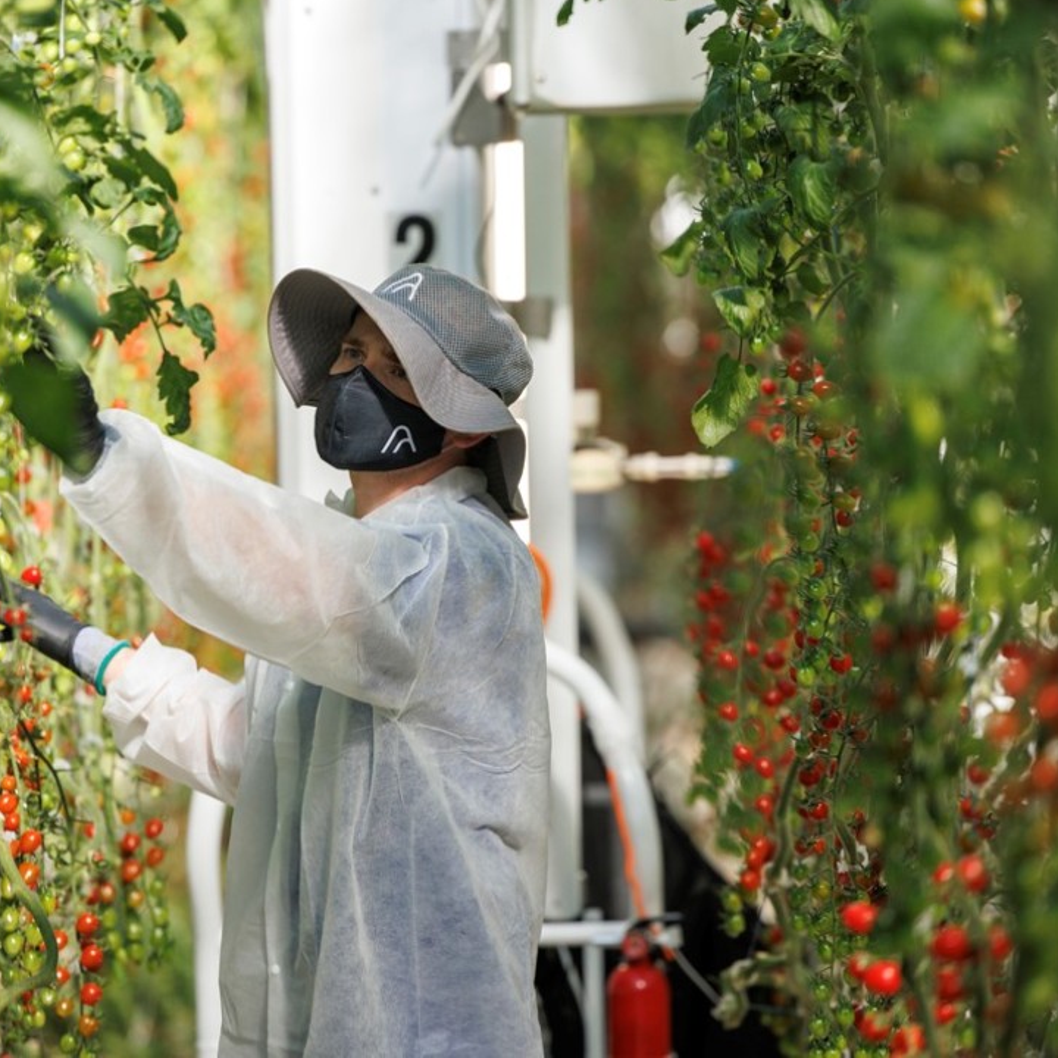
The estimated width of the white sleeve at x=263, y=565 is 0.19 meters.
The longest visible dimension of the gray mesh hat at x=425, y=346 is 0.39 meters.
The gray mesh hat at x=425, y=346 is roughly 0.26 meters across.
The photo places the gray mesh hat at x=425, y=346 at a depth of 4.01 meters.
From the viewpoint of this photo, the black face mask is 4.04 meters away.
